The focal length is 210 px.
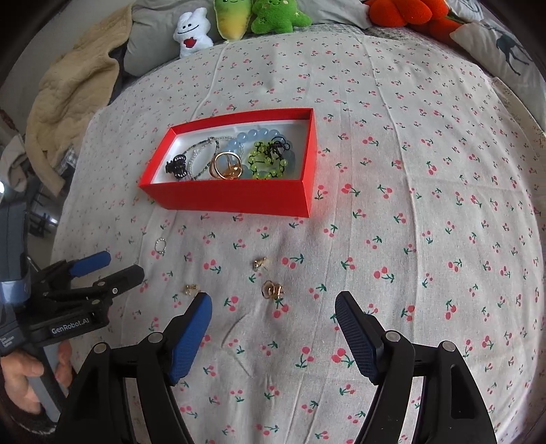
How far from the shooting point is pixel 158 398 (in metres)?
0.043

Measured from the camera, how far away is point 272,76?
269 mm

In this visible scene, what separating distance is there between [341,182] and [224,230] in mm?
124

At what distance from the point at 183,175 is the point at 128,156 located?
8.75 inches

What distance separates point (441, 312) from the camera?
13.1cm

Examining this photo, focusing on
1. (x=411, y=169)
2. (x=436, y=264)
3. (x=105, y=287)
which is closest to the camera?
(x=105, y=287)

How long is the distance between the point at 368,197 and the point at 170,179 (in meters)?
0.206

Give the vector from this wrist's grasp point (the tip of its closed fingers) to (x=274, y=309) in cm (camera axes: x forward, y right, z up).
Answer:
(3.8, -0.1, -2.0)

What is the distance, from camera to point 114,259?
22.6 centimetres

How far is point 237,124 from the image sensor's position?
20.1 cm

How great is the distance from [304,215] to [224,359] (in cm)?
14.5

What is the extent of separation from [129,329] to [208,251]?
137 mm

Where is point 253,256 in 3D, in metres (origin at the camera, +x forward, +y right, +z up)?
(0.189, -0.019, -0.014)

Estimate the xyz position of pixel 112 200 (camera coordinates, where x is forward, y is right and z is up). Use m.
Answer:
(0.265, -0.265, 0.065)

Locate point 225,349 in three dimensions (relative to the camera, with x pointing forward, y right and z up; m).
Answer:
(0.160, -0.042, -0.093)

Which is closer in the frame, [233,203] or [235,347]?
[235,347]

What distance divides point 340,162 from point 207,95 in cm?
28.3

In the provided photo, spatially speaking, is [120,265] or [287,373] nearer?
[287,373]

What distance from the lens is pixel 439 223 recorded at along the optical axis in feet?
0.511

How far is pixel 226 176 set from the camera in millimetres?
172

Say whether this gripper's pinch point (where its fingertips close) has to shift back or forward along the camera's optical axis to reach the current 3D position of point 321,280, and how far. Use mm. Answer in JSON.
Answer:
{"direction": "forward", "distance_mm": 36}

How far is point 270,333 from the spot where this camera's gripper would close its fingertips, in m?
0.049

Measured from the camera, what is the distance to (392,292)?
0.490 feet

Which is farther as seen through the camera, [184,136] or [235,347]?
[184,136]

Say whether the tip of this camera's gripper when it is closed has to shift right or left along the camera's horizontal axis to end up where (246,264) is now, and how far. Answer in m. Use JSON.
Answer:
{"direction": "left", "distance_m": 0.026}

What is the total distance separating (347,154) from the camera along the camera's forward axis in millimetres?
205

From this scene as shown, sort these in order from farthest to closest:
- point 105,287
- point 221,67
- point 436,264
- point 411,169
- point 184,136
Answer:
point 221,67 > point 184,136 > point 411,169 > point 436,264 > point 105,287
